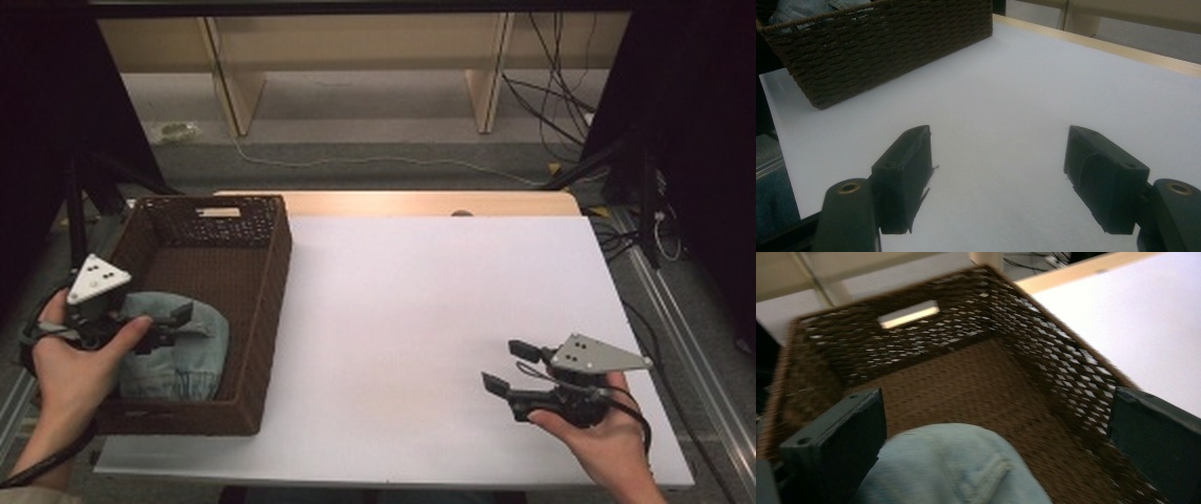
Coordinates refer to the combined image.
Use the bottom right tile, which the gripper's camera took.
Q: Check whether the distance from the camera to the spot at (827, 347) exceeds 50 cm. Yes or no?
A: no
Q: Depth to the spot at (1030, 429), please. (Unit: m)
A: 0.271 m
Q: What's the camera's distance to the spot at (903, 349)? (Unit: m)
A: 0.347 m
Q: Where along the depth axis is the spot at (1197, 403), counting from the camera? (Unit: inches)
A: 11.0 in
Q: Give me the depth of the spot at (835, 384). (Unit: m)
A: 0.307 m
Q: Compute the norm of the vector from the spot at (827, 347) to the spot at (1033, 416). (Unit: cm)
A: 28.3 cm
